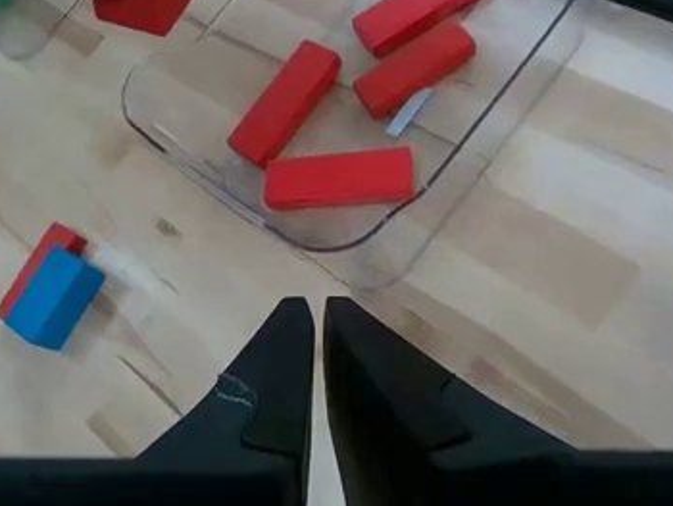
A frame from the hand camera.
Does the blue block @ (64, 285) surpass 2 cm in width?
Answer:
yes
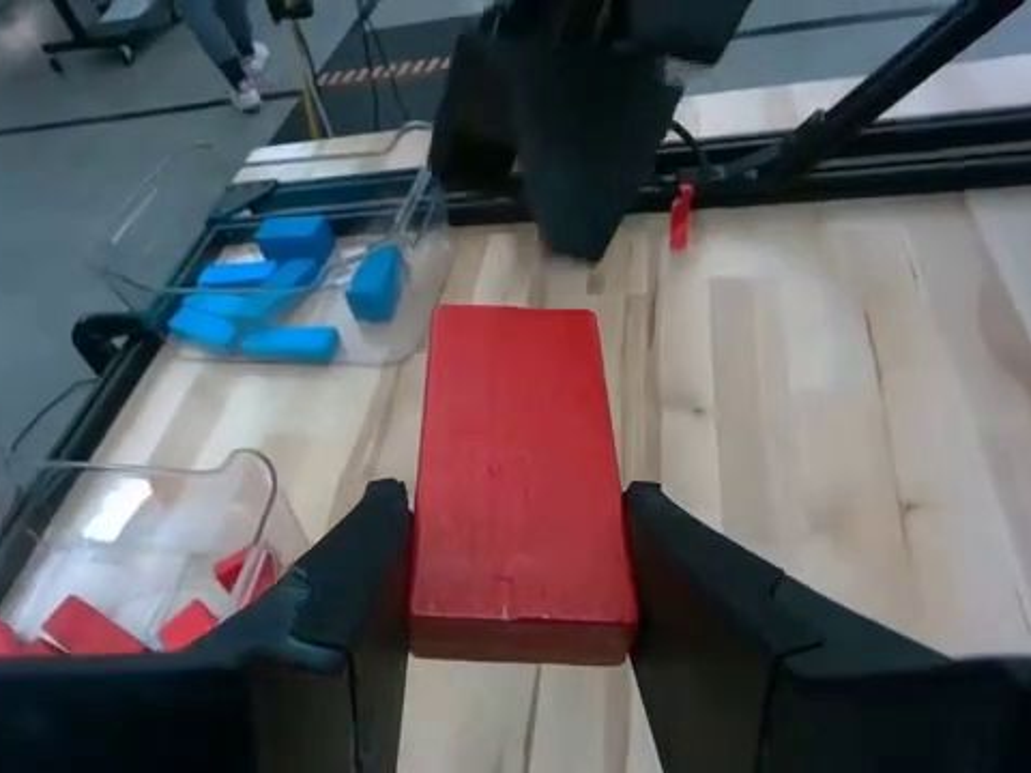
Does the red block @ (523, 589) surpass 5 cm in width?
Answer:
no
